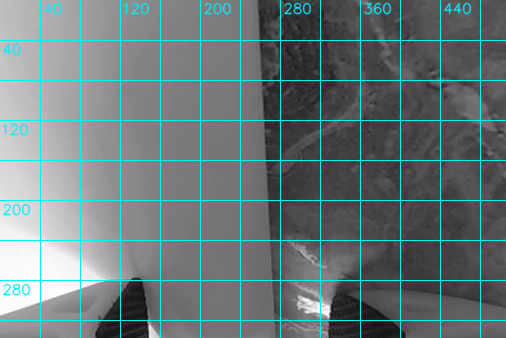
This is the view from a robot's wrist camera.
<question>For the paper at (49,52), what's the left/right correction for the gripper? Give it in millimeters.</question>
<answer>left 32</answer>
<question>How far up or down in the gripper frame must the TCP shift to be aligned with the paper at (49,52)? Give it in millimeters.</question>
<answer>up 45</answer>
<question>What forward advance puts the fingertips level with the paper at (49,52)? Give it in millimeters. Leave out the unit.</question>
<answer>8</answer>
